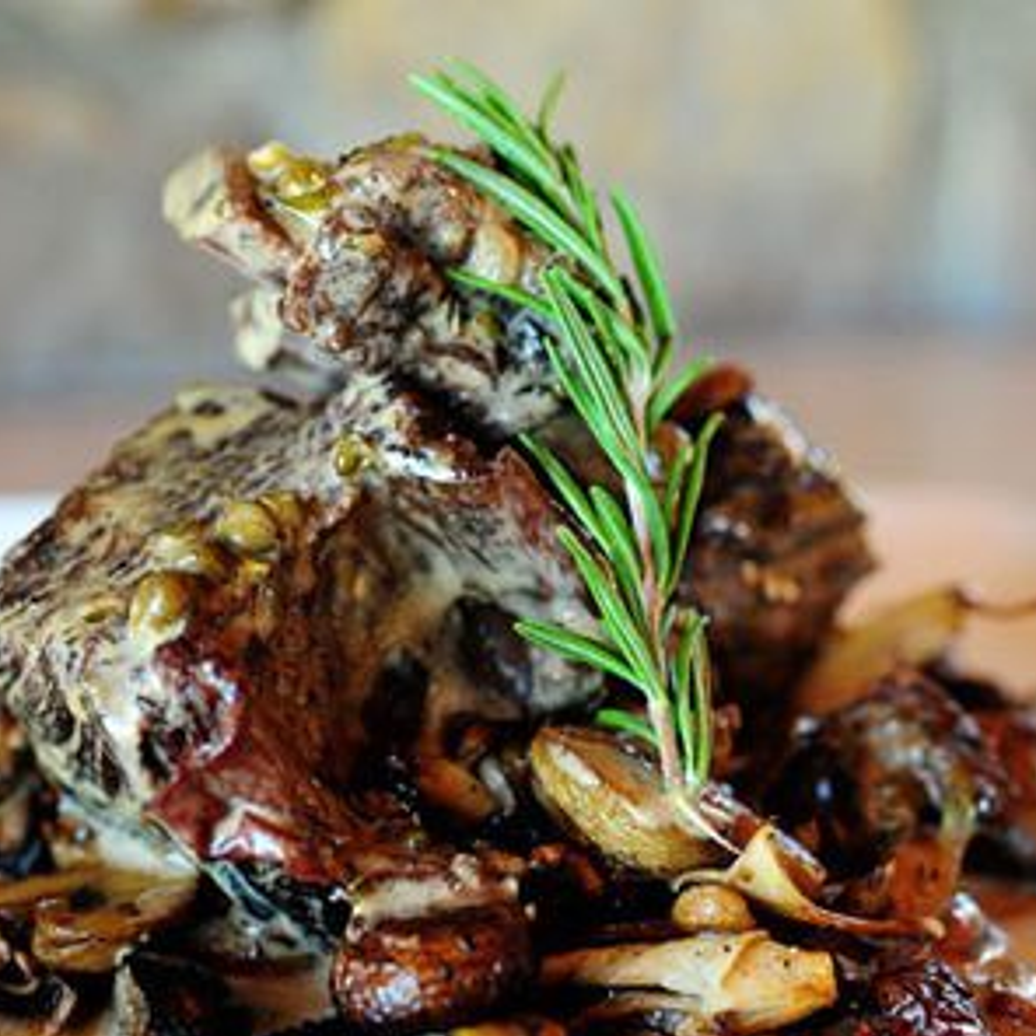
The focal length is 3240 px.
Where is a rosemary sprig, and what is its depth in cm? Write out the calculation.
Location: (617, 414)
Opposite edges: (477, 71), (708, 827)
Size in pixels = sqrt((708 - 477)^2 + (827 - 71)^2) = 791 px
Physical size: about 10.3 cm
Distance = focal length * physical size / size in pixels = 3240 * 10.3 / 791 = 42.2 cm
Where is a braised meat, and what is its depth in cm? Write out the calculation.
Location: (372, 271)
Opposite edges: (183, 166), (547, 369)
Size in pixels = sqrt((547 - 183)^2 + (369 - 166)^2) = 417 px
Physical size: about 5.5 cm
Distance = focal length * physical size / size in pixels = 3240 * 5.5 / 417 = 42.7 cm
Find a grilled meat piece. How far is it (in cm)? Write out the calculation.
Location: (271, 617)
Opposite edges: (5, 701), (551, 526)
Size in pixels = sqrt((551 - 5)^2 + (701 - 526)^2) = 573 px
Physical size: about 7.6 cm
Distance = focal length * physical size / size in pixels = 3240 * 7.6 / 573 = 43.0 cm
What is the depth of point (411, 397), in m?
0.431
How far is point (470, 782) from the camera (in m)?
0.437
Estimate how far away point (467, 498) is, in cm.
42.6
